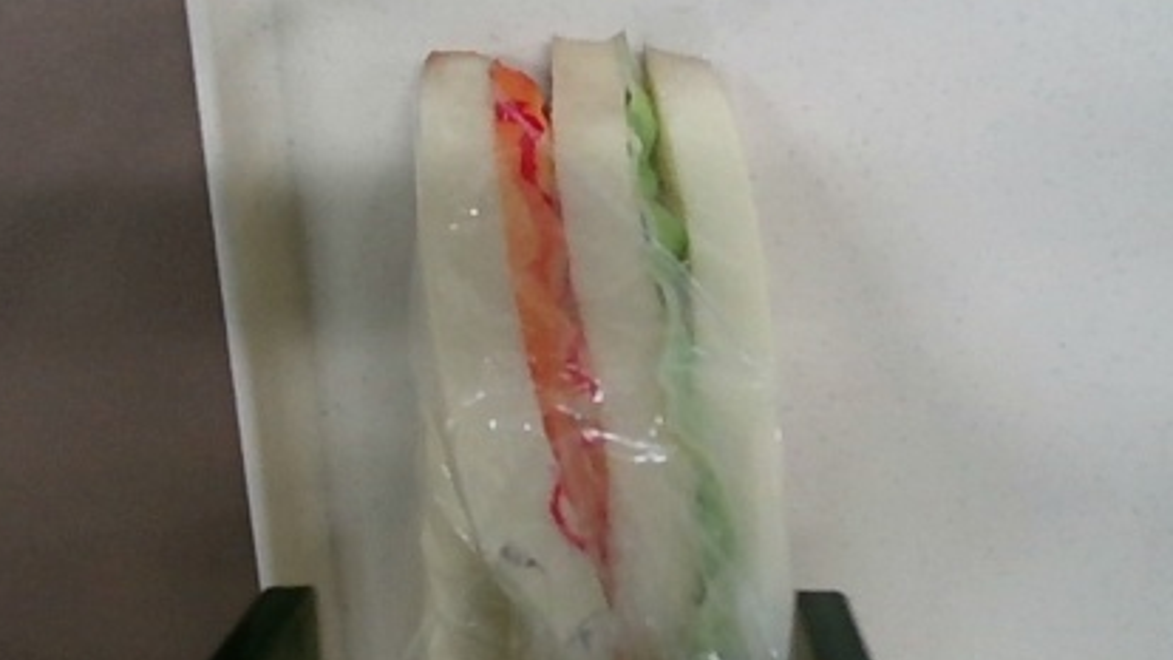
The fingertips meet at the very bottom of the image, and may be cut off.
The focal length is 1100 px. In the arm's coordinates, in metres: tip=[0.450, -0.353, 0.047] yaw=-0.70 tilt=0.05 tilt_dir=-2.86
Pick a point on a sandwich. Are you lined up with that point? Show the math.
Sandwich: pixel (604, 519)
Going straight down, the gripper lands at: (561, 630)
Offset right in the picture ≈ 0.008 m
Offset up in the picture ≈ 0.022 m
Picture right, in the arm's axes = (cos(yaw), sin(yaw)) = (cos(-0.70), sin(-0.70)) = (0.765, -0.644)
Picture up, in the arm's axes = (-sin(yaw), cos(yaw)) = (0.644, 0.765)
Move = offset right × picture right + offset up × picture up = 0.008 × (0.765, -0.644) + 0.022 × (0.644, 0.765) = (0.020, 0.012) m
Target = tip + move = (0.450, -0.353) + (0.020, 0.012) = (0.470, -0.341) m
Distance to move = √(0.020² + 0.012²) = 0.023 m
Lined up (within 0.02 m)? 0.023 ≥ 0.02, so no
